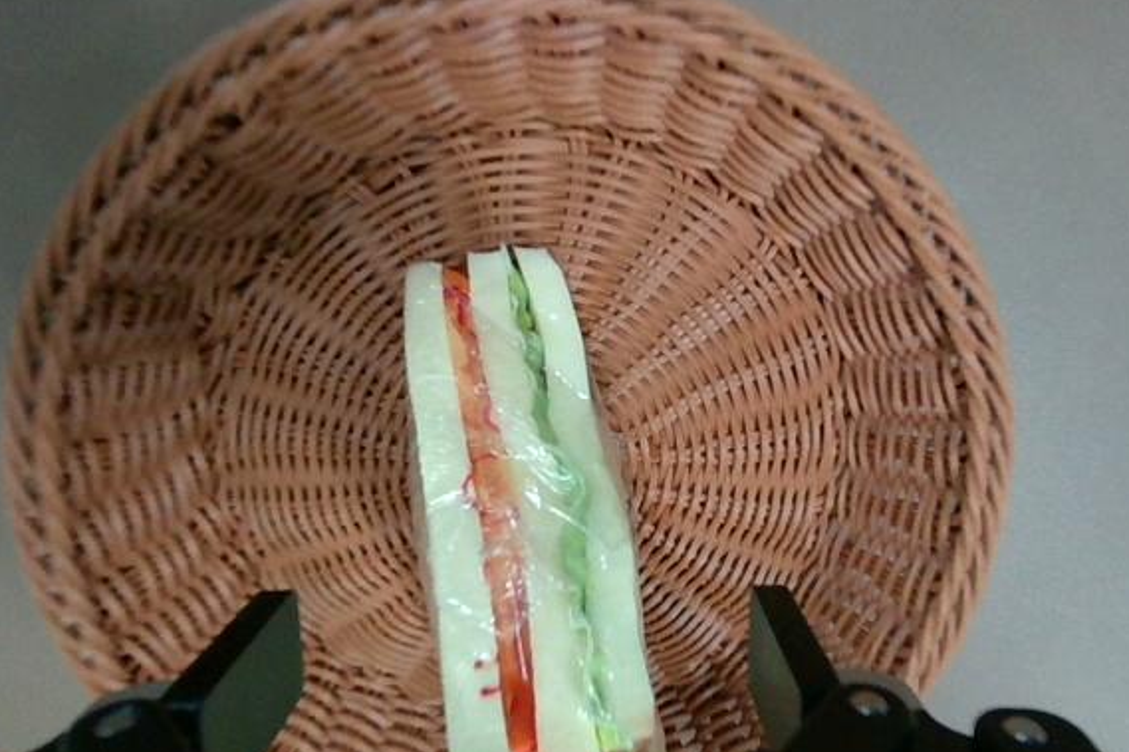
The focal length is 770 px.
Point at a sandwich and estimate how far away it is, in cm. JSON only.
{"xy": [518, 499], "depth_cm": 18.5}
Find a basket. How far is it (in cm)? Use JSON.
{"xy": [772, 270], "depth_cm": 25.5}
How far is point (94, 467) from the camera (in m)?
0.23
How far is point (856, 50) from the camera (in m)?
0.25
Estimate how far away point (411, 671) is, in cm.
28.1
